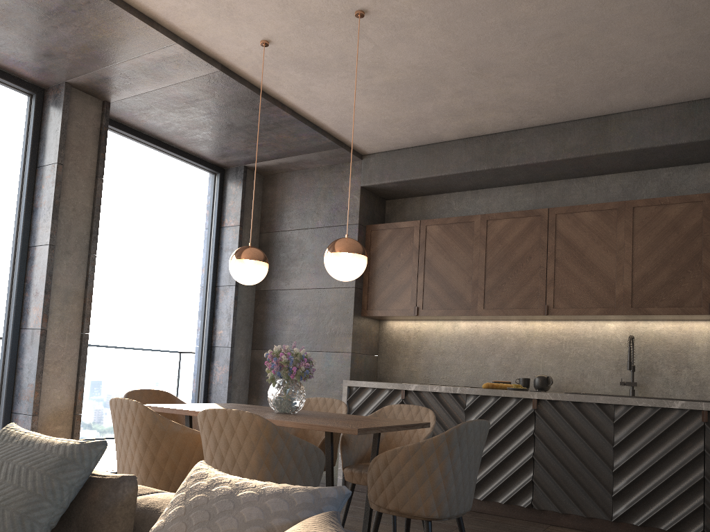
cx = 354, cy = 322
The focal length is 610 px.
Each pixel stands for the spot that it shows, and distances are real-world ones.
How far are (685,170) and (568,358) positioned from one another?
1702 mm

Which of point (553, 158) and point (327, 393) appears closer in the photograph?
point (553, 158)

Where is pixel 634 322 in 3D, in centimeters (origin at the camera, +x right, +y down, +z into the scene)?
(219, 0, 480)

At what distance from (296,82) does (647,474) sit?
3.64 m

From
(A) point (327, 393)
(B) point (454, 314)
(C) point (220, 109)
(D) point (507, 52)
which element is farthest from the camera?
(A) point (327, 393)

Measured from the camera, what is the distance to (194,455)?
9.61ft

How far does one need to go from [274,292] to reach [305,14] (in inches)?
119

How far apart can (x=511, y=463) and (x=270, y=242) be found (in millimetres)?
3199

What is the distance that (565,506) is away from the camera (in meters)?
4.40

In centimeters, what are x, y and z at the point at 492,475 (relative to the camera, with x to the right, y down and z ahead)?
(105, 118, 469)

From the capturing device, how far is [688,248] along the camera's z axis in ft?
14.3

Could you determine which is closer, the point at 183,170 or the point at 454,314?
the point at 454,314

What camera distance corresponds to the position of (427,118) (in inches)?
190

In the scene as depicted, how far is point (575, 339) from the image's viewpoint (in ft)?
16.5

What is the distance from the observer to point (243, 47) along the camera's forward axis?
3923 millimetres

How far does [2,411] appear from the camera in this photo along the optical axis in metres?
4.32

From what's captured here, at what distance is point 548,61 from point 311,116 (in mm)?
1878

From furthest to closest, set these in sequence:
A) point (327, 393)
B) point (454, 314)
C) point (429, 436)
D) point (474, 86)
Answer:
point (327, 393), point (454, 314), point (474, 86), point (429, 436)

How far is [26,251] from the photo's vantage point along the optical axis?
4.45 metres

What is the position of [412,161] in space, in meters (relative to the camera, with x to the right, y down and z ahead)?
(0.51, -1.43, 5.43)

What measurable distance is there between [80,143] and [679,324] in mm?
4705

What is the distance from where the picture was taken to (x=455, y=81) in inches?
166
